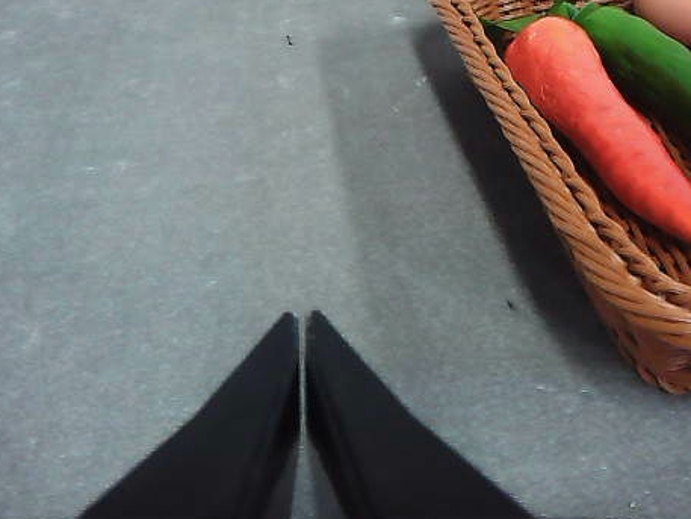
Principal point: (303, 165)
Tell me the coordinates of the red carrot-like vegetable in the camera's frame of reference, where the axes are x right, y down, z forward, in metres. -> (0.117, -0.050, 0.322)
